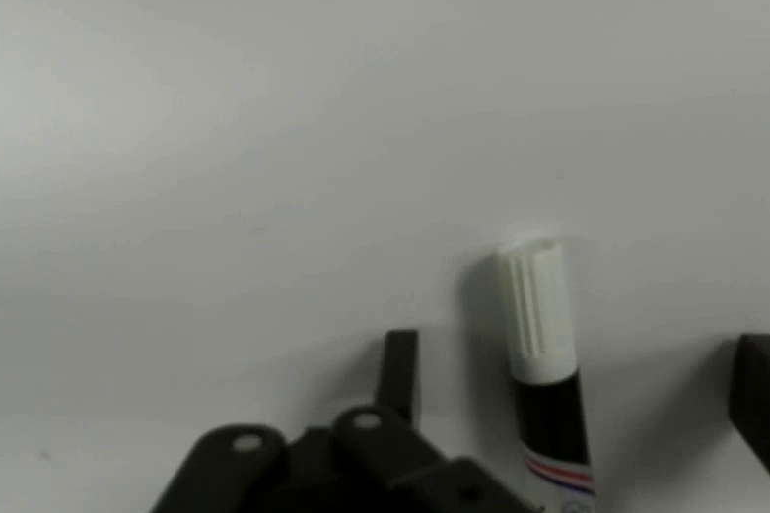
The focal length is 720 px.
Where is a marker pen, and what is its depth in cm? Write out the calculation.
Location: (557, 475)
Opposite edges: (514, 387), (578, 379)
Apparent span = √((578 − 514)² + (387 − 379)²) = 64 px
Real span ≈ 1.4 cm
Distance = focal length × real span ÷ apparent span = 720 × 1.4 ÷ 64 = 15.7 cm
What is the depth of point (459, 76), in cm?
14.8
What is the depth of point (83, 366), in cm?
17.0
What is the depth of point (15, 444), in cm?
17.7
